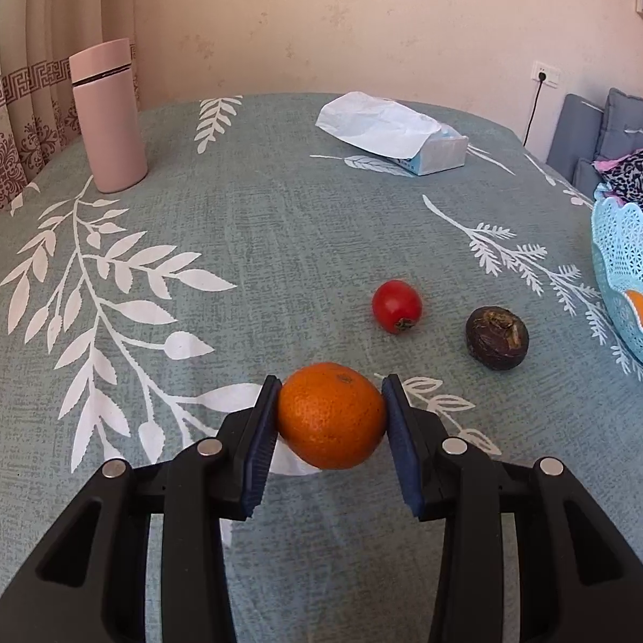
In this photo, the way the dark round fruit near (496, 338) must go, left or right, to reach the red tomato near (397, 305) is left.
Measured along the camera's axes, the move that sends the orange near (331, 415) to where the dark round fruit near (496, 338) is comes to 3.6in right, 0.6in up and 2.7in forward.
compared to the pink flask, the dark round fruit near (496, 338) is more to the right in this shot.
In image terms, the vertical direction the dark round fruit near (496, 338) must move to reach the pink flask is up.
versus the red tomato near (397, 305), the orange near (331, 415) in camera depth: closer
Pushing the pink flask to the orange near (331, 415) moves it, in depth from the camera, closer
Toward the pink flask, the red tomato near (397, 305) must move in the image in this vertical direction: up.
